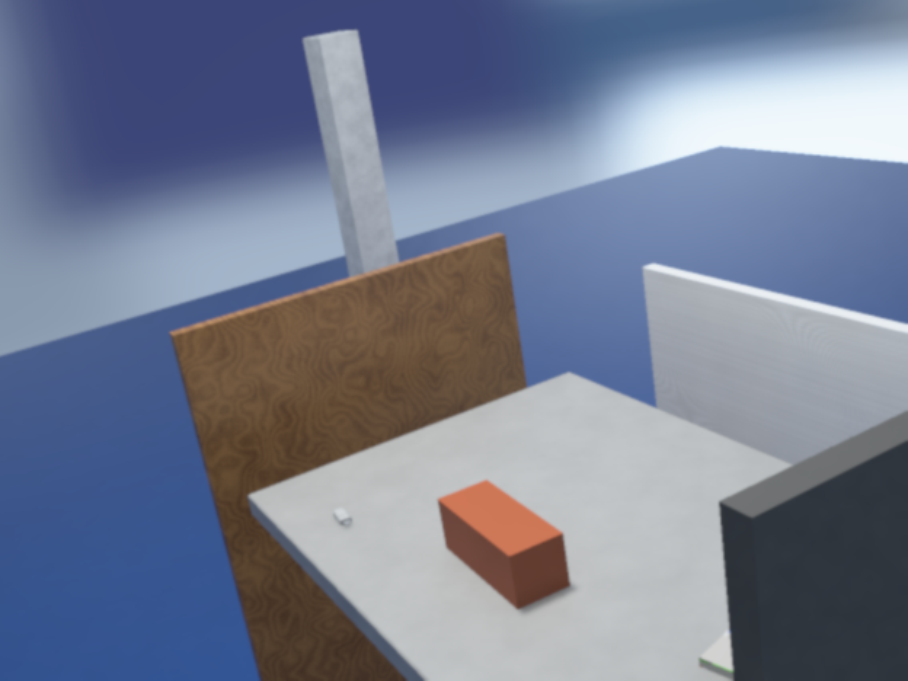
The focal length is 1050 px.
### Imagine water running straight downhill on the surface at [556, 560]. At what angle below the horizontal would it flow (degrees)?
90 degrees

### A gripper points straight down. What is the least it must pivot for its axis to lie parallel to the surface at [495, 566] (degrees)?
0 degrees

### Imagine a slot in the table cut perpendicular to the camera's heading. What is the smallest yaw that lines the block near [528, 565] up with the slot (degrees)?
62 degrees

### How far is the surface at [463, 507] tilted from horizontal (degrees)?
1 degree

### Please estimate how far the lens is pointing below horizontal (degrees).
20 degrees

